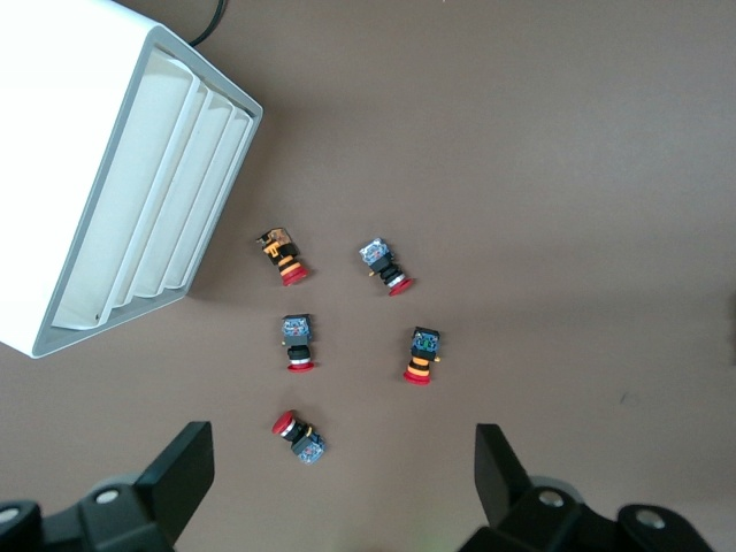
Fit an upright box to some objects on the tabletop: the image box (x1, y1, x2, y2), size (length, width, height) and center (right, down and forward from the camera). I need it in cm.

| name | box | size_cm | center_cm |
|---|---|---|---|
| small toy figure | [256, 228, 308, 286] | [7.6, 3.6, 3.5] | [-11.2, -2.7, 60.7] |
| small toy figure | [360, 238, 413, 297] | [7.9, 3.8, 2.9] | [2.3, -1.1, 60.7] |
| small toy figure | [273, 411, 325, 465] | [8.1, 3.8, 2.5] | [-9.9, 23.4, 65.0] |

